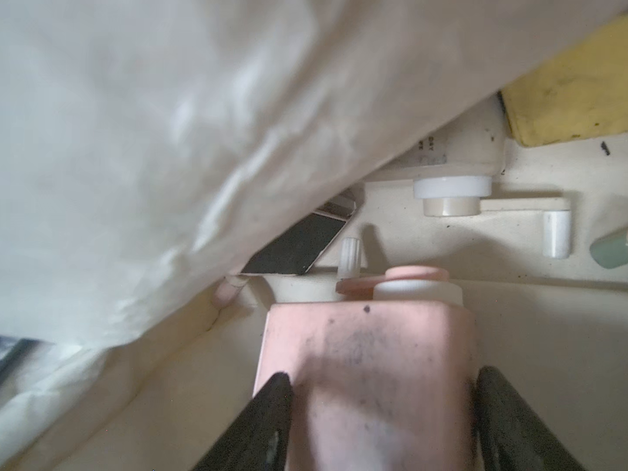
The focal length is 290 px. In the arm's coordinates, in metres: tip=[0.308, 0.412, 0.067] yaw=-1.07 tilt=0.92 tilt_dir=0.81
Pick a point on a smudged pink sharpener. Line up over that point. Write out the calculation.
Smudged pink sharpener: pixel (368, 346)
Going straight down, the gripper lands at: (351, 379)
Offset right in the image ≈ 0.010 m
Offset up in the image ≈ 0.009 m
Image right, in the arm's axes = (cos(yaw), sin(yaw)) = (cos(-1.07), sin(-1.07)) = (0.480, -0.877)
Image up, in the arm's axes = (-sin(yaw), cos(yaw)) = (0.877, 0.480)
Move = offset right × image right + offset up × image up = 0.010 × (0.480, -0.877) + 0.009 × (0.877, 0.480) = (0.013, -0.004) m
New position = tip + move = (0.308, 0.412) + (0.013, -0.004) = (0.321, 0.408) m
Distance to move = √(0.013² + (-0.004)²) = 0.014 m
Lined up before the move (within 0.02 m)? 0.014 < 0.02, so yes
